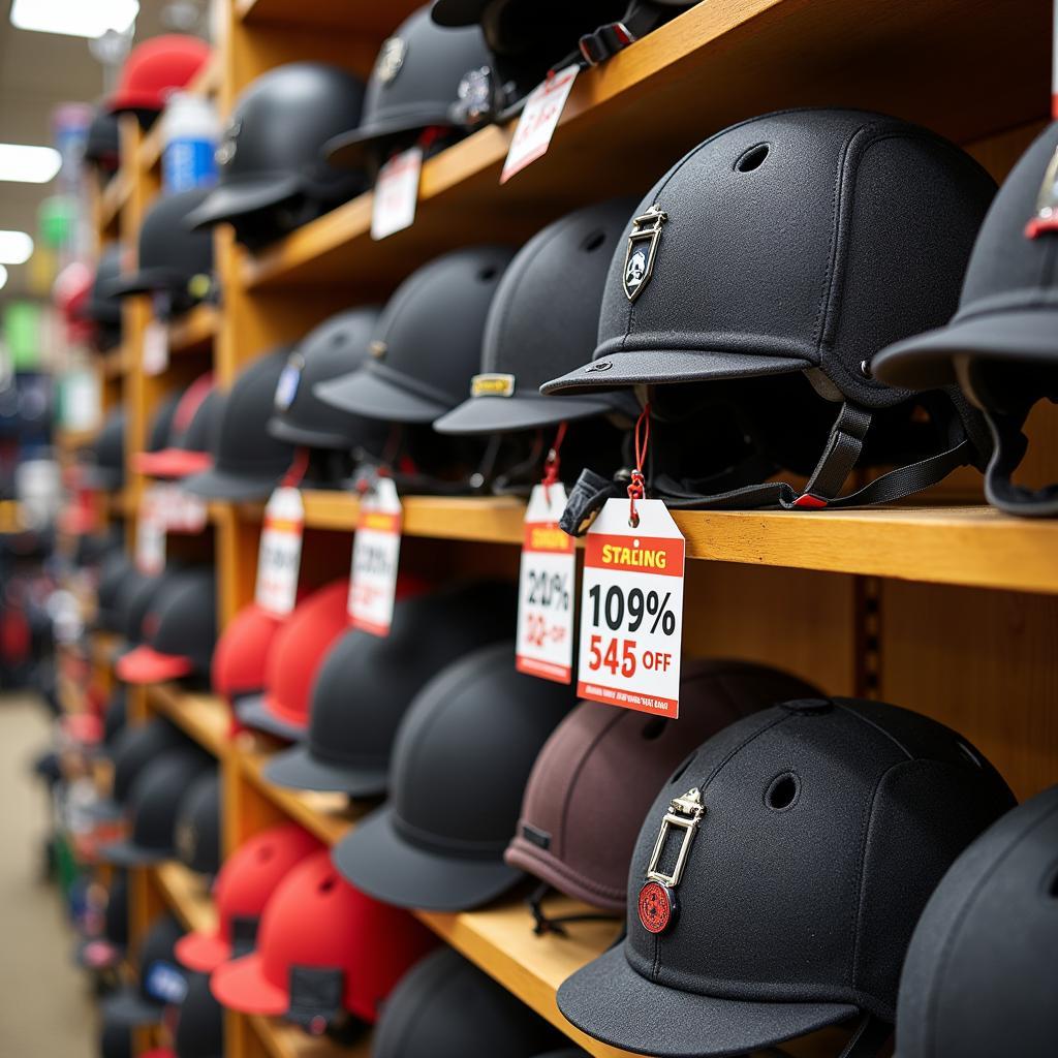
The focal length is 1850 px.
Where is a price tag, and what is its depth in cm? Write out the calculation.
Pixel: (631, 611)
Edge pixels: (631, 708), (638, 500)
Apparent size = sqrt((638 - 631)^2 + (708 - 500)^2) = 208 px
Real size ≈ 12.4 cm
Distance from the camera = focal length * real size / apparent size = 1850 * 12.4 / 208 = 110.3 cm
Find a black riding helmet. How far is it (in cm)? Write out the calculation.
Pixel: (794, 304)
Edge pixels: (698, 503), (882, 117)
Apparent size = sqrt((882 - 698)^2 + (503 - 117)^2) = 428 px
Real size ≈ 24.0 cm
Distance from the camera = focal length * real size / apparent size = 1850 * 24.0 / 428 = 103.7 cm
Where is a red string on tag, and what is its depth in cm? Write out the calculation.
Pixel: (638, 469)
Edge pixels: (631, 527), (648, 401)
Apparent size = sqrt((648 - 631)^2 + (527 - 401)^2) = 127 px
Real size ≈ 7.6 cm
Distance from the camera = focal length * real size / apparent size = 1850 * 7.6 / 127 = 110.7 cm
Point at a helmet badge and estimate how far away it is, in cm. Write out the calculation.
Pixel: (643, 251)
Edge pixels: (629, 301), (654, 206)
Apparent size = sqrt((654 - 629)^2 + (301 - 206)^2) = 98 px
Real size ≈ 5.7 cm
Distance from the camera = focal length * real size / apparent size = 1850 * 5.7 / 98 = 107.6 cm
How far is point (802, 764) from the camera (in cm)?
104.1
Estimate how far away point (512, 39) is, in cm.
128.7
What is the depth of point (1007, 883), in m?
0.871
